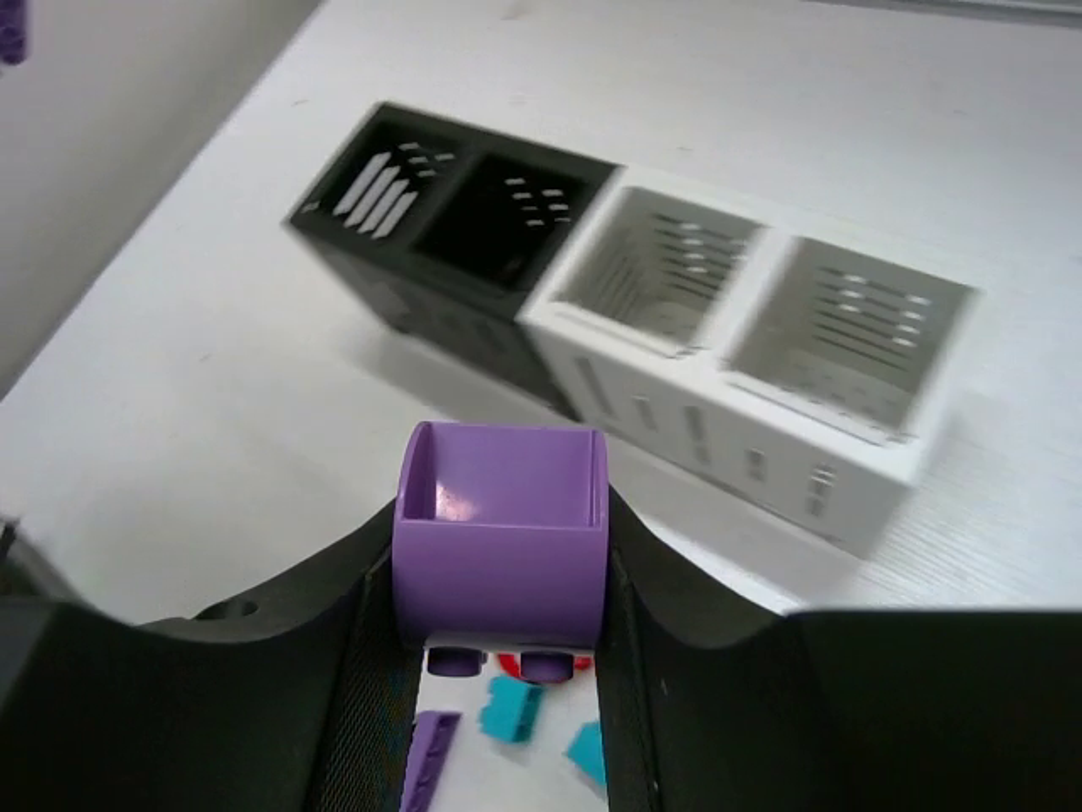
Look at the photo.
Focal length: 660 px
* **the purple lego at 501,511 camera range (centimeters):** 11.4
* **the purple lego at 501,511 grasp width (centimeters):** 3.3
